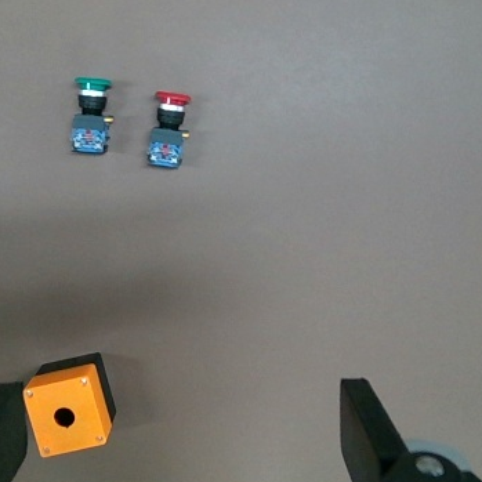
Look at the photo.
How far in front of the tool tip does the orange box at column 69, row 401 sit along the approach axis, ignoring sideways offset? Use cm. 37.1 cm or so.
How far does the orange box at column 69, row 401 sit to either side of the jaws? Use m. It's 0.141 m to the left.
